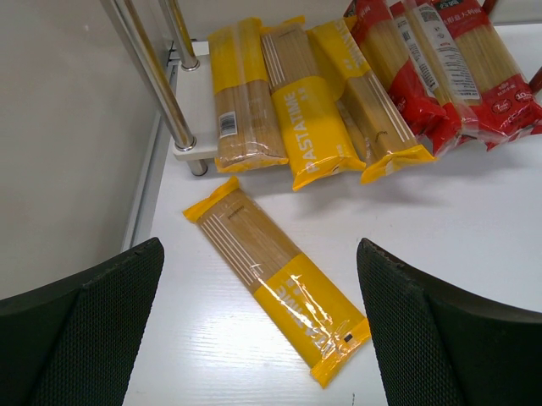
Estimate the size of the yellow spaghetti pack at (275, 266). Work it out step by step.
Real size ≈ 26.7 cm
Edge pixels: (215, 191), (348, 358)
Size in the image = sqrt((348 - 215)^2 + (358 - 191)^2) = 213 px
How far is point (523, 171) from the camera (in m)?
0.467
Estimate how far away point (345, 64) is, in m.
0.440
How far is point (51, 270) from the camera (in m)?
0.379
